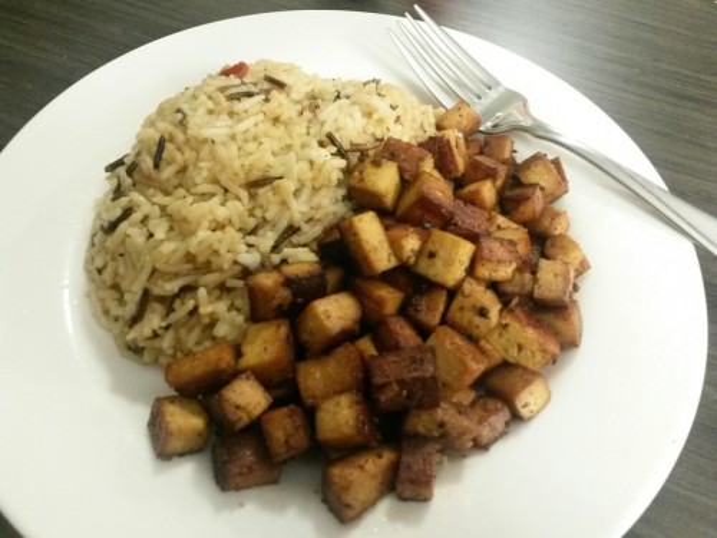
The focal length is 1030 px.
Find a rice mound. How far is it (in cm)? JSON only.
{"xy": [230, 198], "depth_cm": 39.3}
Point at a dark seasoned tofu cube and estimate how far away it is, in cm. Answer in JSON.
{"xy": [359, 481], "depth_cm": 33.7}
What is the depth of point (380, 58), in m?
0.477
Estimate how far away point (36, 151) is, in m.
0.418
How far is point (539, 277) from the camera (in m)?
0.389
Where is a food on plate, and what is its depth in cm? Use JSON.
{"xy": [337, 290], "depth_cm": 39.3}
